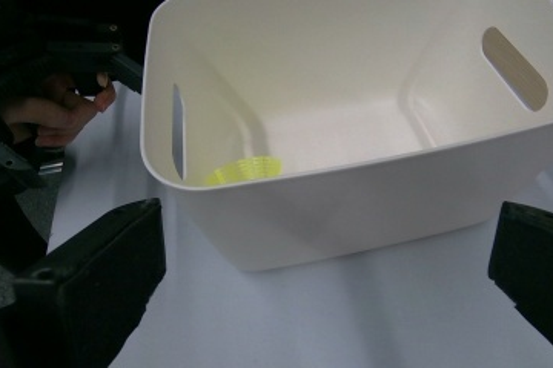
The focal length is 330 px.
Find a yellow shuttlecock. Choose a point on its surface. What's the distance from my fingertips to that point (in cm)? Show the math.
Where the fingertips would meet: at (319, 209), depth: about 11.2 cm
Yellow shuttlecock: at (260, 166), depth: about 26.9 cm
Forward = object depth - fingertip depth = 26.9 - 11.2 = 15.7 cm
Right of the fingertips: about -3.5 cm
Down from the fingertips: about -2.3 cm
Distance = sqrt(forward^2 + right^2 + down^2) = sqrt(15.7^2 + (-3.5)^2 + (-2.3)^2) = 16.2 cm
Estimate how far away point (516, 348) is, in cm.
23.6
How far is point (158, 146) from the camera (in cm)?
18.7
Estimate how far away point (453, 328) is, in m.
0.246
